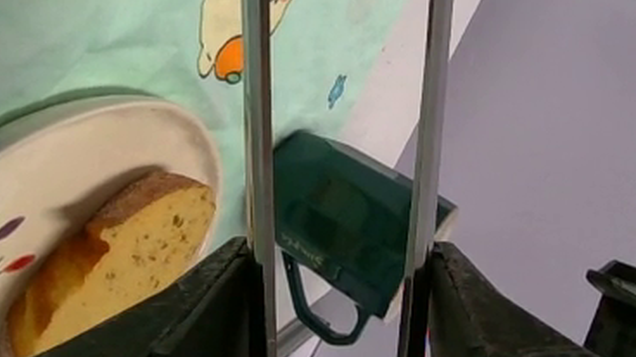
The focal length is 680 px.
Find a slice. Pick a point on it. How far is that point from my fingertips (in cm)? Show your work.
Where the fingertips would meet: at (340, 255), depth ≈ 14.9 cm
Slice: at (146, 237), depth ≈ 26.5 cm
Forward = object depth - fingertip depth = 26.5 - 14.9 = 11.6 cm
Right of the fingertips ≈ -8.0 cm
Down from the fingertips ≈ 0.6 cm
Straight-line distance = √(forward² + right² + down²) = √(11.6² + (-8.0)² + 0.6²) = 14.1 cm
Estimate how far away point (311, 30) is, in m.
0.369
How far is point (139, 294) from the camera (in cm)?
28.5
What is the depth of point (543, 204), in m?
0.756
